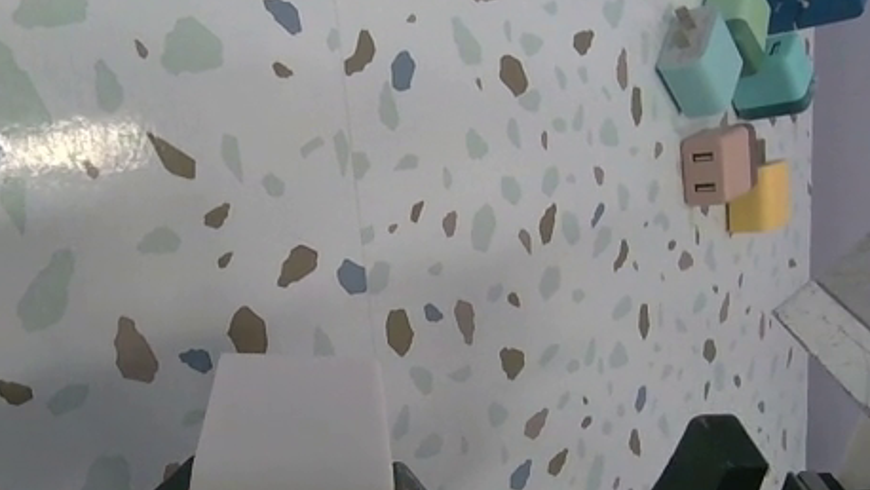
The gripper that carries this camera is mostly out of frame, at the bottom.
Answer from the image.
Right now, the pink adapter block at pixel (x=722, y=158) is 38.4 centimeters from the gripper tips.
